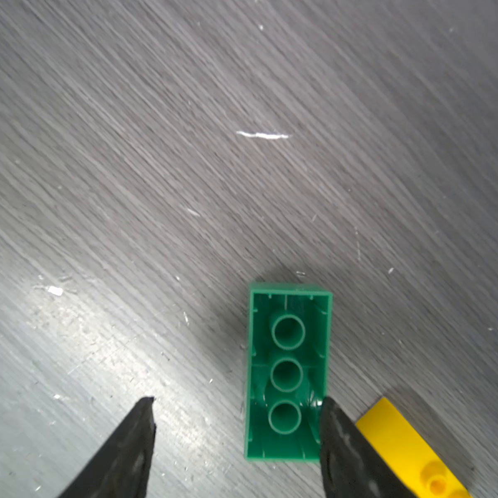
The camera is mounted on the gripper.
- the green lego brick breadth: 1.3 inches
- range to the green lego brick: 4.8 inches
